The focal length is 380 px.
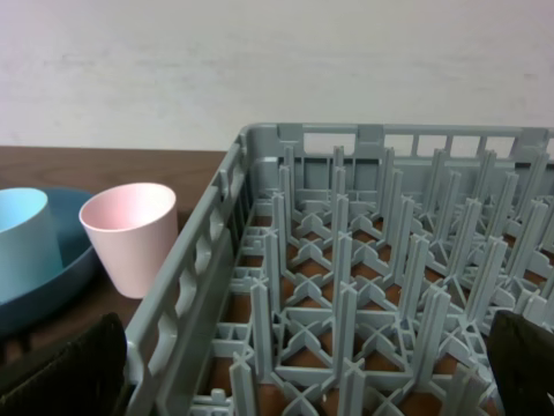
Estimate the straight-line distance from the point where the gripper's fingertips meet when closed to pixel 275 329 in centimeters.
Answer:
19.9

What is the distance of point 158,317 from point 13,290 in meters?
0.19

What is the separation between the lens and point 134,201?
346 millimetres

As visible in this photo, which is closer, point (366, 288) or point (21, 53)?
point (366, 288)

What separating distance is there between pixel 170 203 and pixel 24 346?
0.15m

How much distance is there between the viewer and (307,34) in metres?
0.52

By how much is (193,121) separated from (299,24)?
0.737 feet

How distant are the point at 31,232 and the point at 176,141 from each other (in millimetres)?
359

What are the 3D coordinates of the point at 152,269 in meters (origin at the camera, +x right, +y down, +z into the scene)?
(-0.101, 0.051, 0.314)

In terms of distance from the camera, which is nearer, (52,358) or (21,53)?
(52,358)

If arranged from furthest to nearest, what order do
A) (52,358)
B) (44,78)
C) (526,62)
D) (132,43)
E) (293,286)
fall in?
(44,78), (132,43), (526,62), (293,286), (52,358)

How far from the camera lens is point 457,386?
0.06 meters

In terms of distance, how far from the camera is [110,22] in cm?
55.5

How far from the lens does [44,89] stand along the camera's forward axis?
624 millimetres

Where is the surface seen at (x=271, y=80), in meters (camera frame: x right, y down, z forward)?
(-0.007, -0.191, 0.562)

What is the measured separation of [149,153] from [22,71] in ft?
0.76

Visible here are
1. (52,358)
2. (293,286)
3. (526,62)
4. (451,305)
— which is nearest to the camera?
(52,358)

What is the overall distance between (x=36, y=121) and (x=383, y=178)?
0.59 meters

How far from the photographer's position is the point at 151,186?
34.3 cm

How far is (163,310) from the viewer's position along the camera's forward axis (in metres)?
0.21

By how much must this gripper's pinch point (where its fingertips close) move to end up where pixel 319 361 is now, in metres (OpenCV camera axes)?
(0.025, 0.076, 0.175)

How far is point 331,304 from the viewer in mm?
311

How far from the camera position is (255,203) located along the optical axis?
43.8 centimetres

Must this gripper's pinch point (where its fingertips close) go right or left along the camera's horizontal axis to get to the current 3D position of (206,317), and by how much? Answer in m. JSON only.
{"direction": "left", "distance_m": 0.056}

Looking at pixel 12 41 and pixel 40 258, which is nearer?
pixel 40 258

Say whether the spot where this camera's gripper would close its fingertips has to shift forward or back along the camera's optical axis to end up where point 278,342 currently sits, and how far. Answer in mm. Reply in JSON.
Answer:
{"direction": "forward", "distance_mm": 183}

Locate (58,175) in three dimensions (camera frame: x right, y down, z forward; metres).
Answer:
(-0.325, -0.049, 0.574)
